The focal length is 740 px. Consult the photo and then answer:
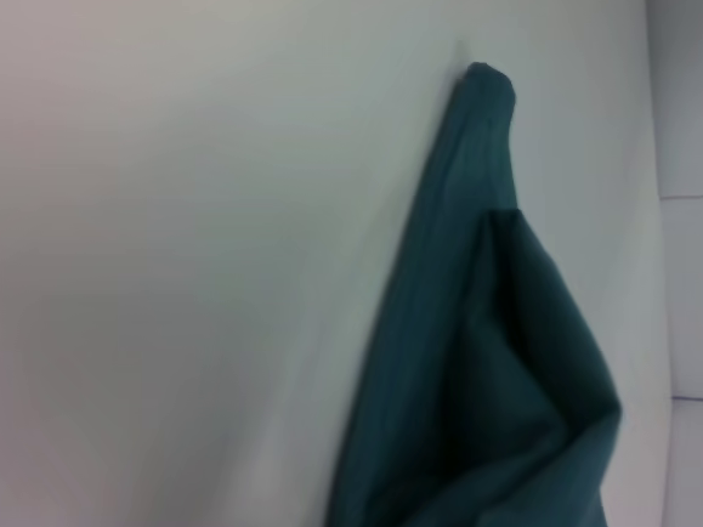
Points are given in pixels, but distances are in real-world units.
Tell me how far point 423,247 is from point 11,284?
0.144m

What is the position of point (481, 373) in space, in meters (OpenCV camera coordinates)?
(0.042, 0.036, 0.243)

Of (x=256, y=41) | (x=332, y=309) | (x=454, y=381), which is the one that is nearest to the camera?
(x=256, y=41)

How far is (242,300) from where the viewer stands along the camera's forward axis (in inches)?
5.91

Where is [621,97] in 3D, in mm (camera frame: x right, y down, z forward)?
(238, -147, 662)

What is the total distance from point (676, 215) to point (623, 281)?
36.3cm

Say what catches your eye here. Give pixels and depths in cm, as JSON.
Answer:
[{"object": "blue shirt", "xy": [485, 364], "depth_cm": 24.4}]

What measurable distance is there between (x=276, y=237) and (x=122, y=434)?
5.6cm

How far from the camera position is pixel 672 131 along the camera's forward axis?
0.927 metres

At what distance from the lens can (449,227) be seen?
24.7 cm

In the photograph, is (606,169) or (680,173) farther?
(680,173)

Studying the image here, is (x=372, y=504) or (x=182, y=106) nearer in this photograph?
(x=182, y=106)

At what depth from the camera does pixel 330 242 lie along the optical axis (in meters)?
0.183

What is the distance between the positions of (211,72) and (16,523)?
0.084 m

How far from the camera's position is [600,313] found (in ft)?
1.841

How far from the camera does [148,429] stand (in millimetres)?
127

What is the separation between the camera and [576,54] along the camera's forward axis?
18.78 inches

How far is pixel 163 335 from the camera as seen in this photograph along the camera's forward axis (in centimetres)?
13.0
